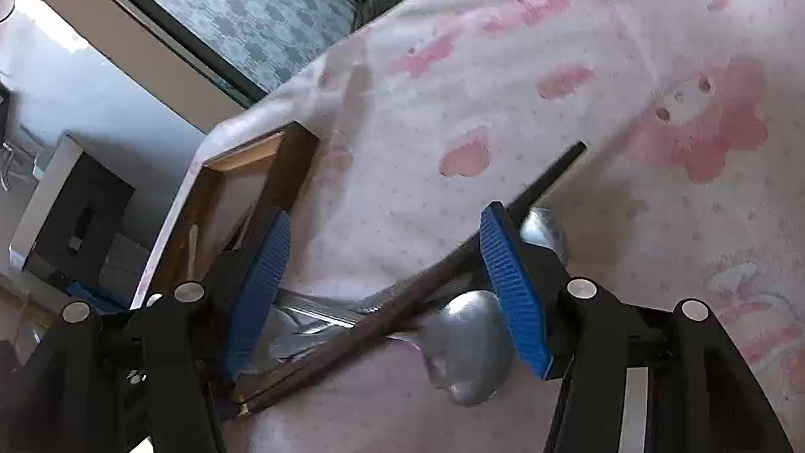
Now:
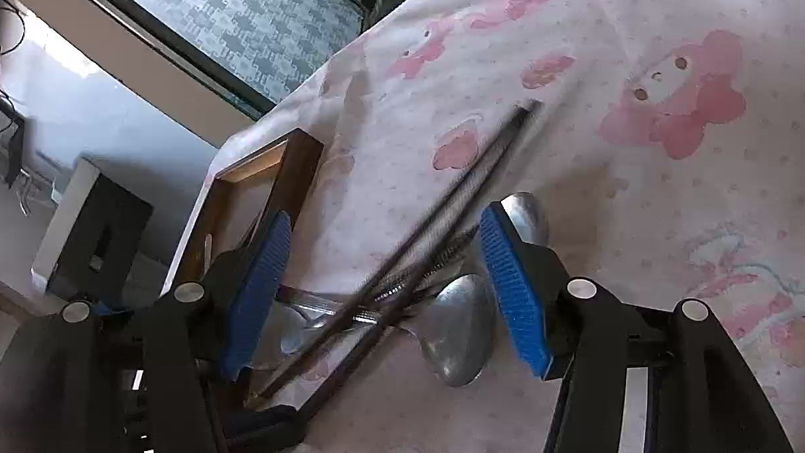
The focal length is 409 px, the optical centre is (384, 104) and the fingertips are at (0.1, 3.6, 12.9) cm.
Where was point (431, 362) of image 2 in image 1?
[437, 379]
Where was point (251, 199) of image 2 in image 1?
[241, 191]
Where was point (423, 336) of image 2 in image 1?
[427, 350]
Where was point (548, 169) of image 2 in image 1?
[566, 184]
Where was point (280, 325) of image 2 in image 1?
[272, 328]
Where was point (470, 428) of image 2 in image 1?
[474, 447]
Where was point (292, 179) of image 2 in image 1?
[286, 173]
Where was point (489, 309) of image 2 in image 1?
[502, 327]
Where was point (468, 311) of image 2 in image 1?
[480, 329]
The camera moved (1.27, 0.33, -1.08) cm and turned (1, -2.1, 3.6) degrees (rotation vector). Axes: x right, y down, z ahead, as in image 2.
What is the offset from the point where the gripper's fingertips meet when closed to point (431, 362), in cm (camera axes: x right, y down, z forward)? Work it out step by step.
Match in image 1: (437, 379)
Lens distortion: too large to triangulate
Estimated depth ≈ 13.5 cm
Right of the camera ≈ 1.8 cm
Down from the camera ≈ 10.0 cm
Offset = (right, down, depth) - fingertips = (1.8, 10.0, 13.5) - (0.1, 3.6, 12.9) = (1.7, 6.4, 0.6) cm
Between the fingers? no
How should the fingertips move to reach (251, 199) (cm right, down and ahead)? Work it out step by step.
Match in image 1: (241, 191)
Lens distortion: too large to triangulate
Estimated depth ≈ 36.2 cm
Right of the camera ≈ -12.4 cm
Down from the camera ≈ 8.9 cm
Offset = (right, down, depth) - fingertips = (-12.4, 8.9, 36.2) - (0.1, 3.6, 12.9) = (-12.5, 5.3, 23.3) cm
Between the fingers? no
